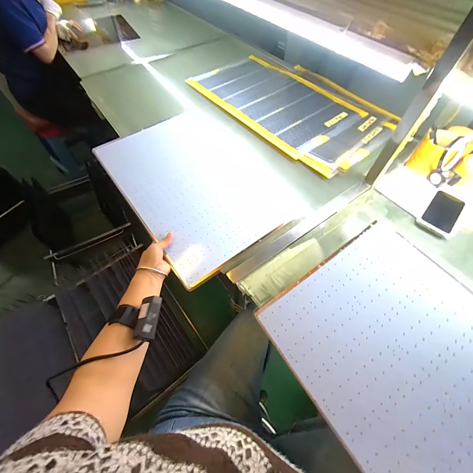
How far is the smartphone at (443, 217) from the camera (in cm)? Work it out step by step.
Opposite edges: (452, 194), (431, 232)
Real span parallel to the image plane ≈ 11.0 cm
Span in pixels = √((452 − 431)² + (232 − 194)²) = 43 px
Focal length ≈ 230 px
Depth = focal length × real span ÷ span in pixels = 230 × 11.0 ÷ 43 = 58.8 cm
